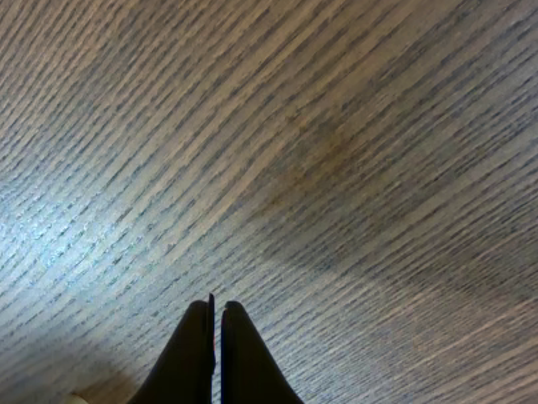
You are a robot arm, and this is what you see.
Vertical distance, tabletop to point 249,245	0.00 m
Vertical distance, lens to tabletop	0.10 m
